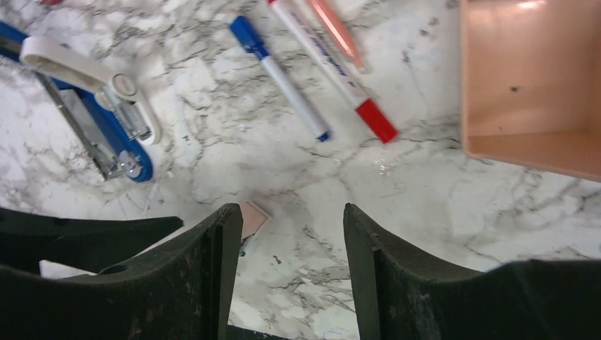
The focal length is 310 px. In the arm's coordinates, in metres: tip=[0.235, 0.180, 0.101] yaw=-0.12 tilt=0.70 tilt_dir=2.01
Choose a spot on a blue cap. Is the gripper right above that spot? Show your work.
Blue cap: at (241, 27)
Spot straight below the gripper: (344, 165)
Error right in the picture ~ -0.070 m
Error up in the picture ~ 0.095 m
Picture right, in the arm's axes = (cos(yaw), sin(yaw)) = (cos(-0.12), sin(-0.12)) = (0.993, -0.120)
Picture up, in the arm's axes = (-sin(yaw), cos(yaw)) = (0.120, 0.993)
Move = error right * picture right + error up * picture up = -0.070 * (0.993, -0.120) + 0.095 * (0.120, 0.993) = (-0.058, 0.103) m
New position = tip + move = (0.235, 0.180) + (-0.058, 0.103) = (0.177, 0.283) m
Distance to move = sqrt((-0.058)**2 + 0.103**2) = 0.118 m
Lined up (within 0.02 m)? 0.118 >= 0.02, so no
